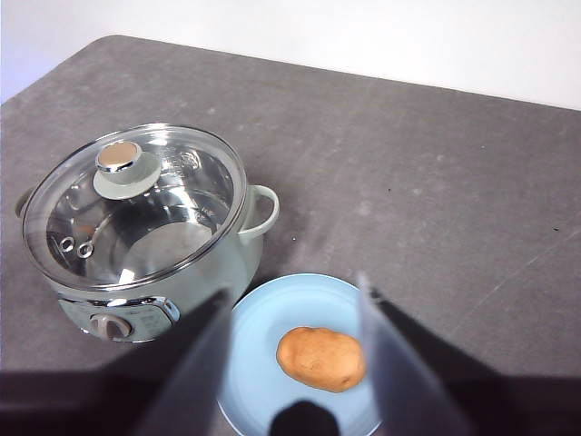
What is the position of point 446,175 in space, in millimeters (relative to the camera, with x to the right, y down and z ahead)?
(225, -62, 624)

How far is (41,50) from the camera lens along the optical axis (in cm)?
114.7

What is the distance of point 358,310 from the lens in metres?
0.48

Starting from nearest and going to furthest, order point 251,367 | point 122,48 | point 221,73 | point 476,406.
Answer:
point 476,406, point 251,367, point 221,73, point 122,48

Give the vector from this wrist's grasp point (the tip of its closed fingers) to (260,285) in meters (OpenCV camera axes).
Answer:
(-0.045, 0.058, 0.361)

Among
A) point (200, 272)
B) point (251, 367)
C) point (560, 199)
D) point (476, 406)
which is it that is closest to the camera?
point (476, 406)

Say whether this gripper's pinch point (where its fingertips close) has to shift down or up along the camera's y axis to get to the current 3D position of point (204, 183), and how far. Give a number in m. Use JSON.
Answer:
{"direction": "up", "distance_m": 0.070}

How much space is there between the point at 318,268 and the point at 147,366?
1.512 feet

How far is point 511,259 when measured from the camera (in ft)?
1.71

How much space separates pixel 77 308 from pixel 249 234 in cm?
18.1

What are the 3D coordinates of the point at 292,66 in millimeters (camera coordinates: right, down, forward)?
(-11, -315, 860)

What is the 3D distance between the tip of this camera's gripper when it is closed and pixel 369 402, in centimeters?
33.9

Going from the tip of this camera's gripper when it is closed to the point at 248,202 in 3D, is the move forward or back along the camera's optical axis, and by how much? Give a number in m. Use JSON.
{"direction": "forward", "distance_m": 0.315}

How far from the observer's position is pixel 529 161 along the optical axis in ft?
2.07

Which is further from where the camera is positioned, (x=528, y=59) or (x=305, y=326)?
(x=528, y=59)

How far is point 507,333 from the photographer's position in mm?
462

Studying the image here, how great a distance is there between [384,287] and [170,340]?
447mm

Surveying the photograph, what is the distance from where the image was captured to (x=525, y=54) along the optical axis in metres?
0.68

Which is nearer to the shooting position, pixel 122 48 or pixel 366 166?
pixel 366 166

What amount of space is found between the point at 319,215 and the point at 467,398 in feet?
1.73

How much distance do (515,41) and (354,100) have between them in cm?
27.5

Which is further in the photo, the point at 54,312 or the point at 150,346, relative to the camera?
the point at 54,312

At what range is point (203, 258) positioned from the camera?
40.0 centimetres

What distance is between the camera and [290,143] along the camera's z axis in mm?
700

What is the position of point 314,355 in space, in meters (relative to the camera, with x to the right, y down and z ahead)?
(0.016, 0.138, 0.406)

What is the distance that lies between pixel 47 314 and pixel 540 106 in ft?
2.71

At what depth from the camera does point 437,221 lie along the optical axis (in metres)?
0.57
